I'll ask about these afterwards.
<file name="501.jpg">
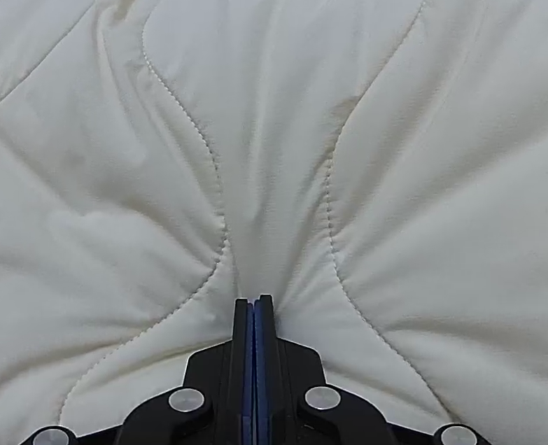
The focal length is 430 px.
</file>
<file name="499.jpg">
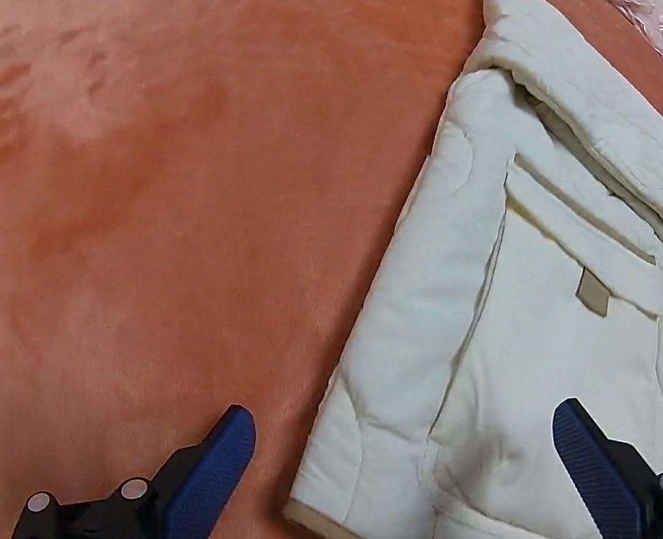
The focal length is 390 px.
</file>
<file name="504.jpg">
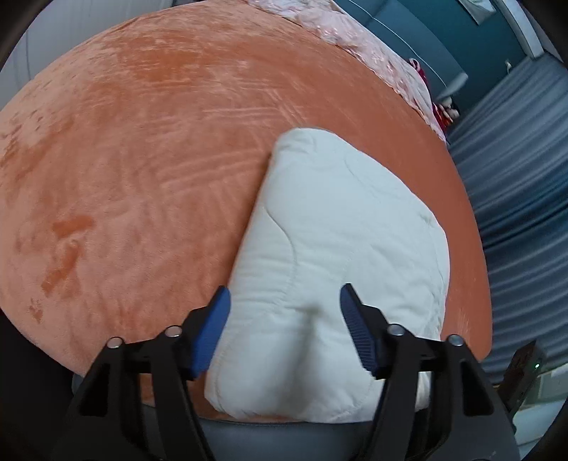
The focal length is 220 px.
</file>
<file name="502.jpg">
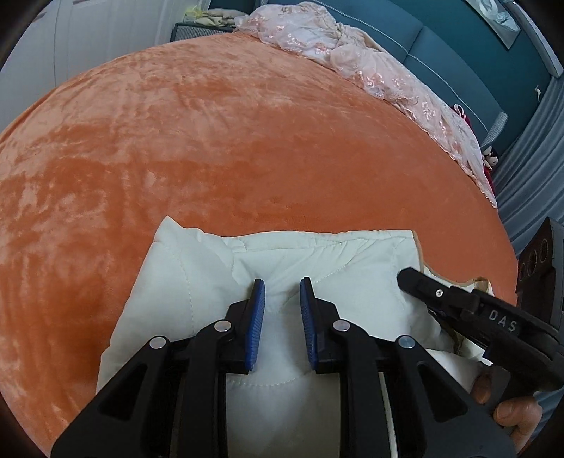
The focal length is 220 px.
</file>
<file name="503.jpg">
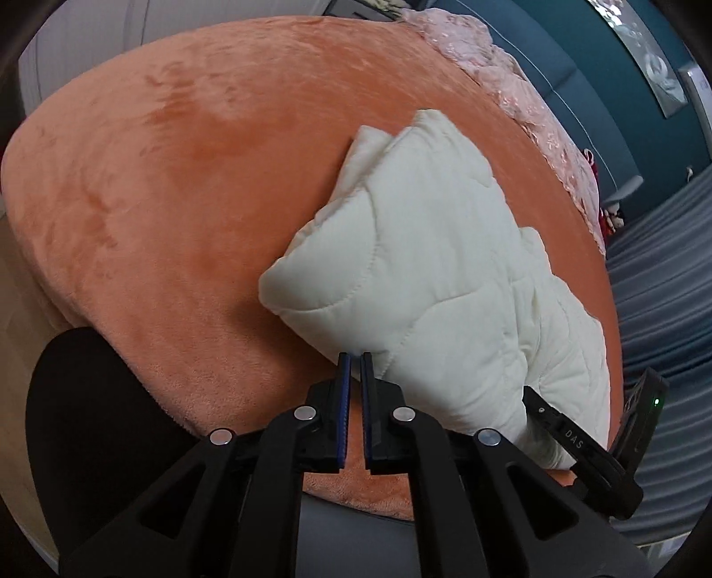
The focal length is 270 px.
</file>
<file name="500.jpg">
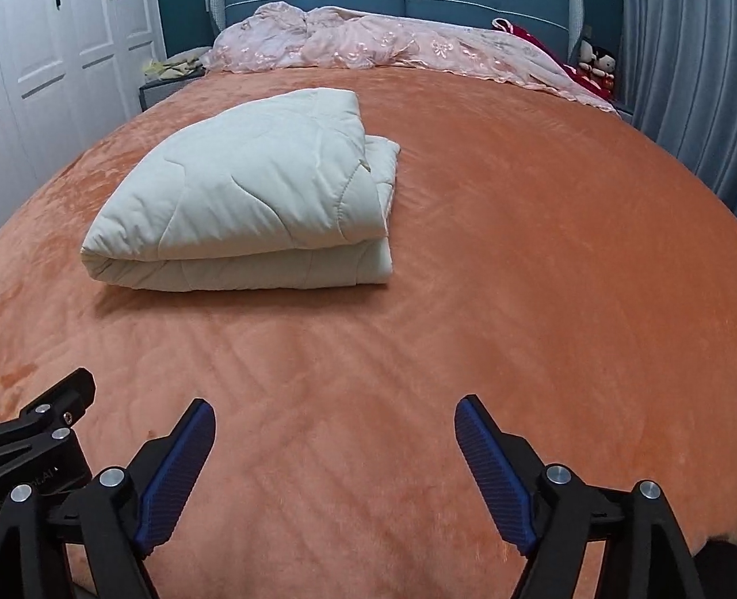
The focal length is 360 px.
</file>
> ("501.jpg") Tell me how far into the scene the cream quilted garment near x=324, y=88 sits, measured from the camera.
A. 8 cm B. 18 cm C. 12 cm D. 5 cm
C.
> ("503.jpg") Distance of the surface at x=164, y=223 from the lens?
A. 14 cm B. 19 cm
A.
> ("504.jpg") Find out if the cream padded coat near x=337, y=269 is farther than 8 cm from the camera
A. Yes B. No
A.
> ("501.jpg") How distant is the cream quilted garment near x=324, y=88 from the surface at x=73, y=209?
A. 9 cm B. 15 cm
A.
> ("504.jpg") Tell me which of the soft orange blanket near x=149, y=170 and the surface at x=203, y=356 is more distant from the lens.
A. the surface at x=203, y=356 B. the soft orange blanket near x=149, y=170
B.
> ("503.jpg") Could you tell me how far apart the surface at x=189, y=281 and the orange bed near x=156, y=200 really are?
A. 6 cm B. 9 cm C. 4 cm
A.
